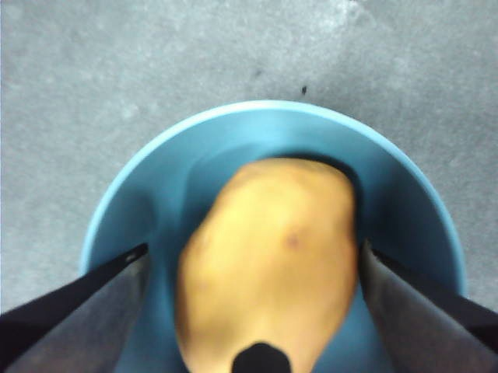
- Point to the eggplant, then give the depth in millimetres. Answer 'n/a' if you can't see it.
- n/a
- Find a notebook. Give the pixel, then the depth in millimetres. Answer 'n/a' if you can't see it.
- n/a
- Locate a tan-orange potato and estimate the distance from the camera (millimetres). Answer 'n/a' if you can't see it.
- (268, 264), 108 mm
